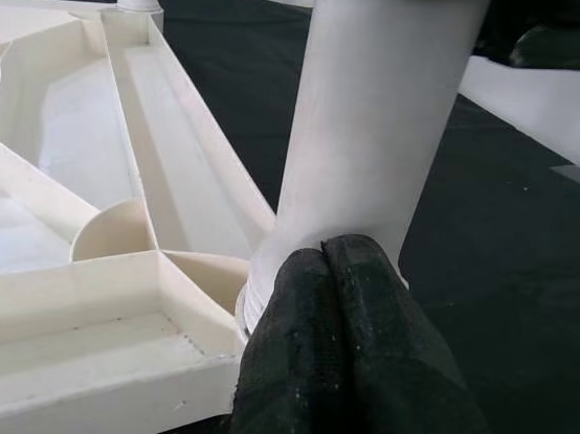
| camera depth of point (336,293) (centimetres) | 7.3 |
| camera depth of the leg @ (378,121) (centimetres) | 8.4 |
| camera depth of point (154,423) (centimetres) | 12.2 |
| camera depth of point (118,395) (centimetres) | 11.2 |
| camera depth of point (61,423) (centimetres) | 10.8 |
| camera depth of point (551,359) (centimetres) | 19.3 |
